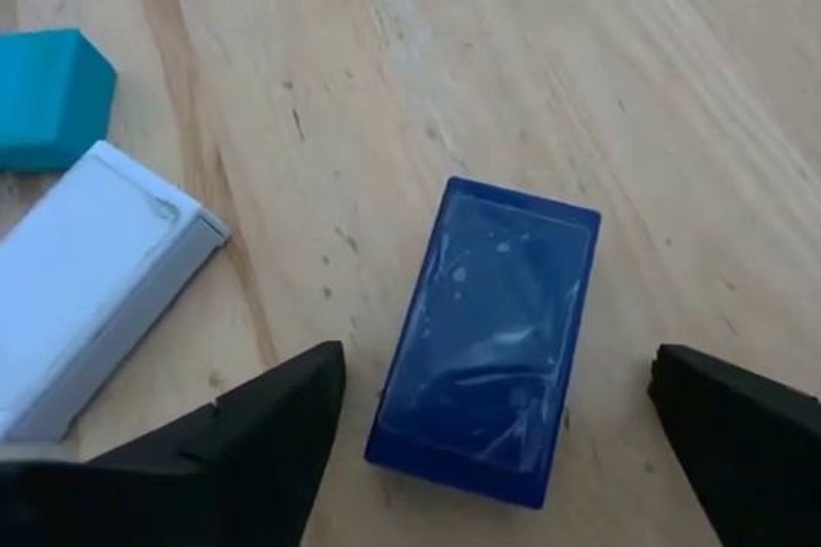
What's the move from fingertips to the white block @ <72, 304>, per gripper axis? Left by 9.0 centimetres, up by 1.4 centimetres and back by 0.2 centimetres
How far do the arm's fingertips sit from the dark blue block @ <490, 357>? 1.6 centimetres
